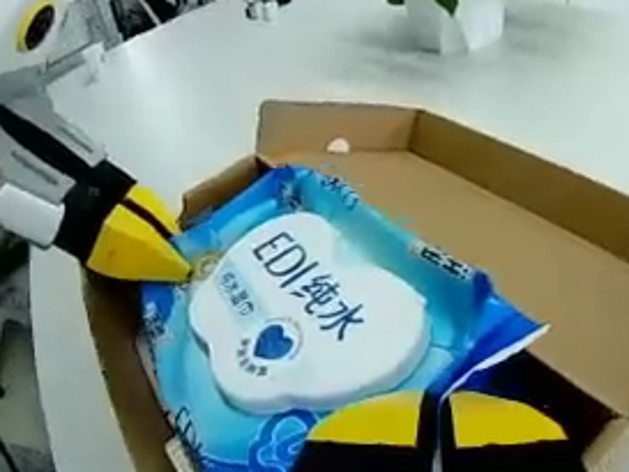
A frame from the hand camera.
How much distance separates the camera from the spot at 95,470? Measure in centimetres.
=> around 29 cm
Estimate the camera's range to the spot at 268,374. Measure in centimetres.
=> around 16 cm
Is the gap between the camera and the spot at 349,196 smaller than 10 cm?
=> no
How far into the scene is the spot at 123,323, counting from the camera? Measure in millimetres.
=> around 327 mm
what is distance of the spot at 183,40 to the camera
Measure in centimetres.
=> around 118 cm
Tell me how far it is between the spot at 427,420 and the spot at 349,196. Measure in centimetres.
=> around 12 cm
